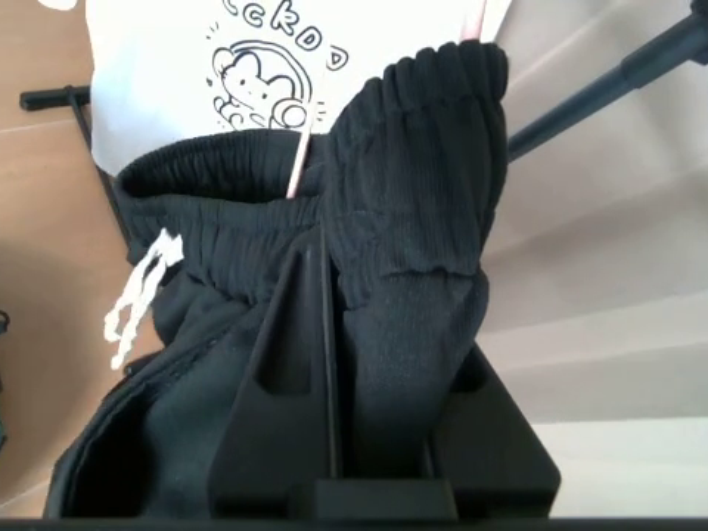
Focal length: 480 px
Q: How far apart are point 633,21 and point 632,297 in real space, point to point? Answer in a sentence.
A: My estimate is 33.2 cm.
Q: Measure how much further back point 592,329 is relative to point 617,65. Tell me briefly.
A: Approximately 19.4 cm.
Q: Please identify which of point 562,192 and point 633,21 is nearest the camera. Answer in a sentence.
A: Point 633,21 is closest.
